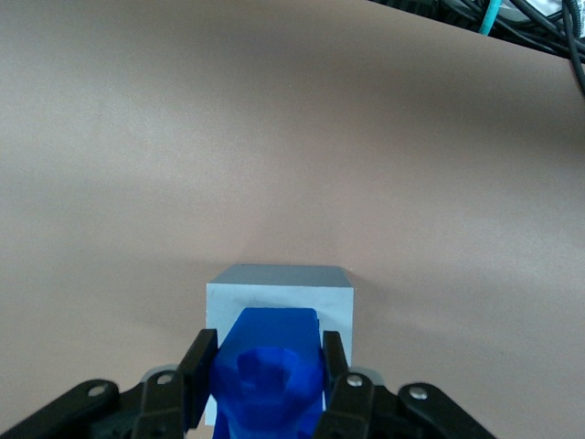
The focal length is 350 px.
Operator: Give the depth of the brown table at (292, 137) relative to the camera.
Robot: 0.289 m
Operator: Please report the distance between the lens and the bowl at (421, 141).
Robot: I can't answer that: there isn't a bowl in the photo.
